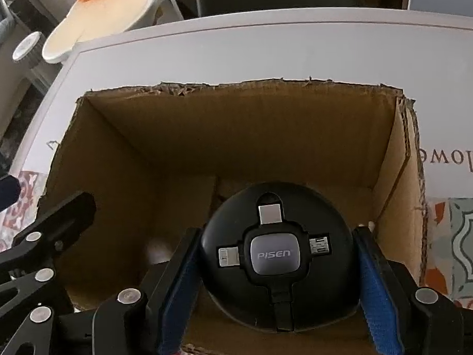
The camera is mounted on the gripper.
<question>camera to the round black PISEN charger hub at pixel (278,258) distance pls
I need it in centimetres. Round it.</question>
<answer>10 cm.</answer>
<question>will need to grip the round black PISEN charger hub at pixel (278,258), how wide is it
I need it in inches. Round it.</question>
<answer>2 in.</answer>
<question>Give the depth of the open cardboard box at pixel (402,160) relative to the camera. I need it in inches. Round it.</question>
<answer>7 in.</answer>
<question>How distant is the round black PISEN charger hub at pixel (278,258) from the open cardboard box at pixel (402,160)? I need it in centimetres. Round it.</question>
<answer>11 cm.</answer>
